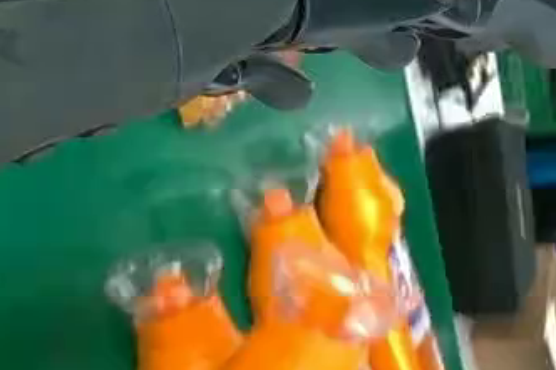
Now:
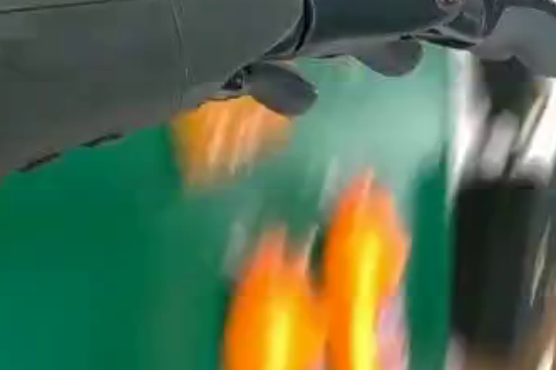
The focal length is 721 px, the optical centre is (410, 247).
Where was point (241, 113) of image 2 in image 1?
hidden
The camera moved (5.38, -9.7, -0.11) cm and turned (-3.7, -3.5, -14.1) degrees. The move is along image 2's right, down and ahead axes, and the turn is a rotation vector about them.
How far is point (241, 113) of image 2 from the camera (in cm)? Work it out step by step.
In image 1: hidden, so can't triangulate
Depth by eye ≈ 50.6 cm
